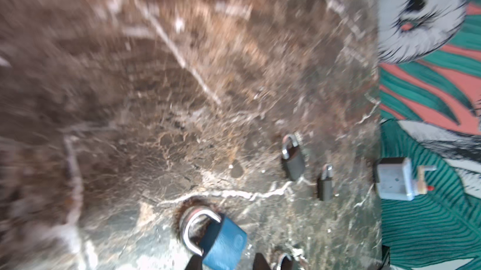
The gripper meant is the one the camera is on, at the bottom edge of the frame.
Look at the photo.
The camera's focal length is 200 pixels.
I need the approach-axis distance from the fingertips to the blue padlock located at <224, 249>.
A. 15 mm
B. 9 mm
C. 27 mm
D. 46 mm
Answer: D
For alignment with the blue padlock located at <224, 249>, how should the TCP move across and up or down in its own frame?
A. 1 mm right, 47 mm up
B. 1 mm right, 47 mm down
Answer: B
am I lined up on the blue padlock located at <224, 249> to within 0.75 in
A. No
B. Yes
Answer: A
